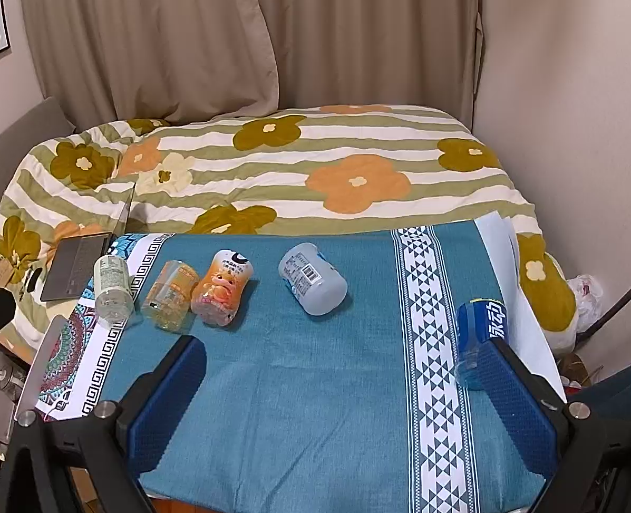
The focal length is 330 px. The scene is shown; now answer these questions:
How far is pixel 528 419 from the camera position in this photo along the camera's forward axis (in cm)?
6.7

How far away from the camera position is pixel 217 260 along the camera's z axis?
413mm

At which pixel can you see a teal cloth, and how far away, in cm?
(317, 385), 34.3 cm

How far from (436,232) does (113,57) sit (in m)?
1.615

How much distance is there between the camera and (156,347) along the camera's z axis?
39.1 centimetres

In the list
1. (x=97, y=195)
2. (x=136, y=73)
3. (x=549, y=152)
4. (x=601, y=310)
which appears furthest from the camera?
(x=136, y=73)

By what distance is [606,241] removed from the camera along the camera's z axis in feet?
1.910

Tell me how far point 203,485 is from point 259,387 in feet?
0.444

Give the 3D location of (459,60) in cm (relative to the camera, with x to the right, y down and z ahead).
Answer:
(64.8, -90.5, 118.4)

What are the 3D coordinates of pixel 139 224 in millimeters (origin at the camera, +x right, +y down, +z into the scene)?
(-539, -94, 886)

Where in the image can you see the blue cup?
(482,337)

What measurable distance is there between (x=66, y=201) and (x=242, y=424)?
1.127 m

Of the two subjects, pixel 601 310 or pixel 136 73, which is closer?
pixel 601 310

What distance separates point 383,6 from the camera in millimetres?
1061

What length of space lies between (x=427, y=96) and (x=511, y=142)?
1.701 ft

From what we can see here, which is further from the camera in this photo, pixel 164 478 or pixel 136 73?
pixel 136 73

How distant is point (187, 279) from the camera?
0.410m

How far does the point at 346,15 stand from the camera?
43.19 inches

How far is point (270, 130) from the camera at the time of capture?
113.6 cm
